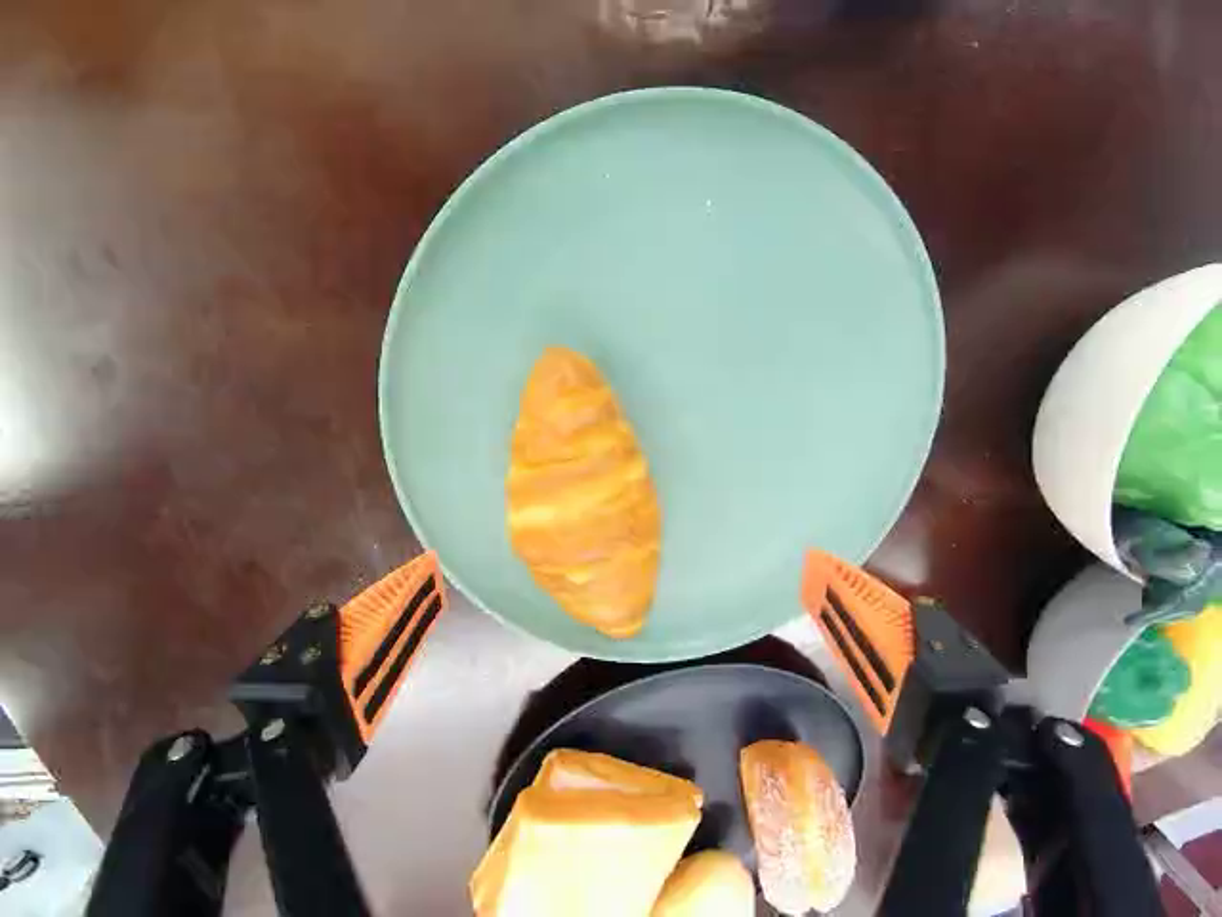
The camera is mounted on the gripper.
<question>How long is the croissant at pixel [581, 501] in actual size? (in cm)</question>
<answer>12.1 cm</answer>
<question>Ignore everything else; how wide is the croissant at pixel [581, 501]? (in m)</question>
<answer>0.063 m</answer>
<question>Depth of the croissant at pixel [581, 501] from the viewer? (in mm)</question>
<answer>185 mm</answer>
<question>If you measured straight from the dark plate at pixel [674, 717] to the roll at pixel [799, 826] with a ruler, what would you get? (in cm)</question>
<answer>9.1 cm</answer>
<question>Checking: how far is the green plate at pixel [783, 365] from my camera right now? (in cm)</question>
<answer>21.6 cm</answer>
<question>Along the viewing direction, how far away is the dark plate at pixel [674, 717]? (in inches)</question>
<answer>11.3 in</answer>
